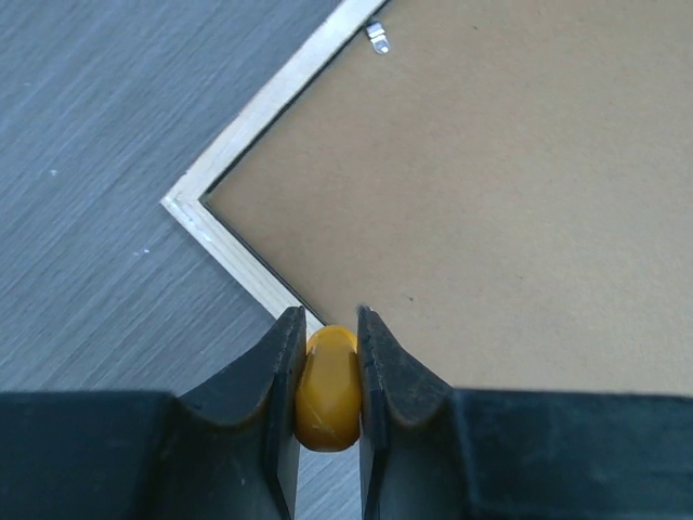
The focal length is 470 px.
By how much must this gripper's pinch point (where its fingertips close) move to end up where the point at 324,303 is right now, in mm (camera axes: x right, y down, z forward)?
(-6, 4, 92)

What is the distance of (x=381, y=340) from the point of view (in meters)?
0.110

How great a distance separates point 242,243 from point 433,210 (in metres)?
0.100

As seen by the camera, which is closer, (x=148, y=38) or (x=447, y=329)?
(x=447, y=329)

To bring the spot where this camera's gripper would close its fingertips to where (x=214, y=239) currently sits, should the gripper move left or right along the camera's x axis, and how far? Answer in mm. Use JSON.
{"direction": "left", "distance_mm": 61}

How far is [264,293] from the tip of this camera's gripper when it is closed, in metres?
0.092

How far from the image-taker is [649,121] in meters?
0.233

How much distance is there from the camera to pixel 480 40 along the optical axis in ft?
0.786

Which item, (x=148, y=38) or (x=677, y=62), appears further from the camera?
(x=148, y=38)

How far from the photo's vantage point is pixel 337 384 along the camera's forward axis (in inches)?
3.42

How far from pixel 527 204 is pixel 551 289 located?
0.044m

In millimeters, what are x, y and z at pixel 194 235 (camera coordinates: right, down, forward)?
(-78, -12, 237)

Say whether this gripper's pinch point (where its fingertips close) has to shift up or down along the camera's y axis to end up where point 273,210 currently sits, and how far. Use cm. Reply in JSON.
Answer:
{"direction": "up", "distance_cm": 4.5}

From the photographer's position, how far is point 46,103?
26.3cm

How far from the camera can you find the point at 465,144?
0.783 ft

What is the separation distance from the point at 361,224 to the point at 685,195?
6.29 inches

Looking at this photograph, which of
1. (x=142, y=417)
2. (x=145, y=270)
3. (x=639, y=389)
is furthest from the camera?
(x=145, y=270)

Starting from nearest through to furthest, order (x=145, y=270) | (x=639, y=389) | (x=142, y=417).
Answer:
1. (x=142, y=417)
2. (x=639, y=389)
3. (x=145, y=270)

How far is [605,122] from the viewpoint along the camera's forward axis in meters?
0.234

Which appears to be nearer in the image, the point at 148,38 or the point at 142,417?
the point at 142,417

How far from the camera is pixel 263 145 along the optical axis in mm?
245

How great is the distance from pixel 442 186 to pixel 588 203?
72 mm

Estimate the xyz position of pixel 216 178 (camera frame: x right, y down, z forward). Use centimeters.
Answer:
(-6.6, -4.2, 23.7)

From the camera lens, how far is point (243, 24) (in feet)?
0.844

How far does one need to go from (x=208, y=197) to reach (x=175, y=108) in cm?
5.8

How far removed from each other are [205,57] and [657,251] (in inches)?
10.11

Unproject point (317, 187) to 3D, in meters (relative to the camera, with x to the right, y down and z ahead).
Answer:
(-0.015, -0.037, 0.243)
